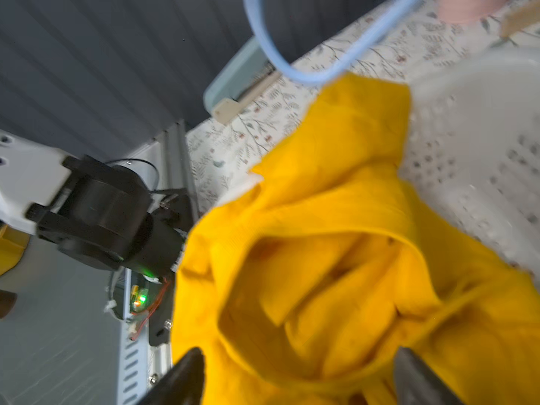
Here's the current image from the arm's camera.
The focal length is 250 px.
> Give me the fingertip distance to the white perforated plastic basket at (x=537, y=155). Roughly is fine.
0.21 m.
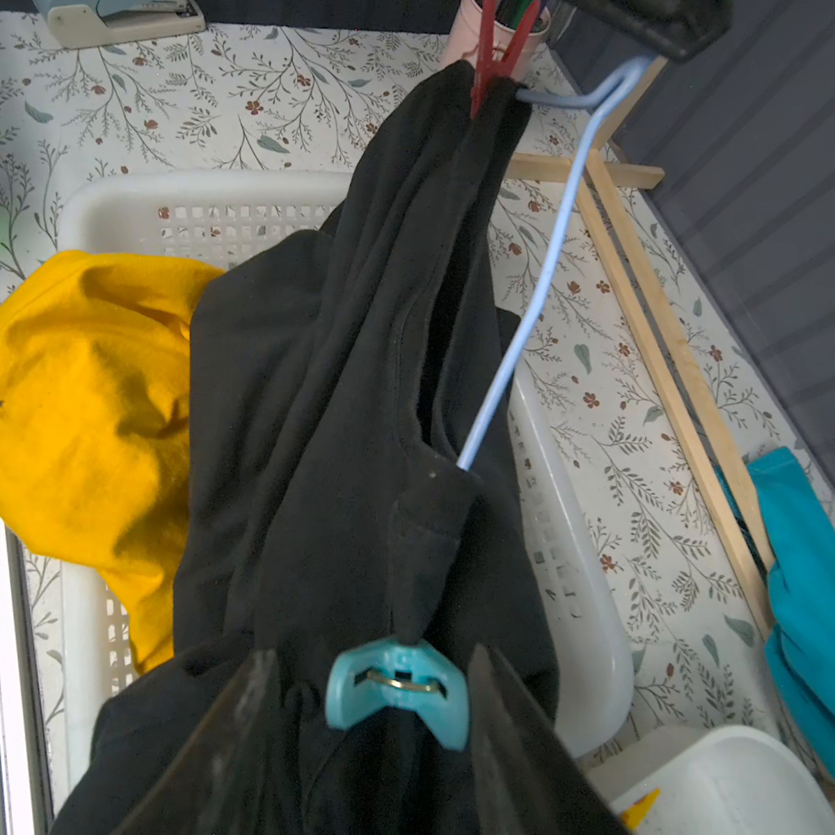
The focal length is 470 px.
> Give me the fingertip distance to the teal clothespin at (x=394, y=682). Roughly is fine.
0.03 m.
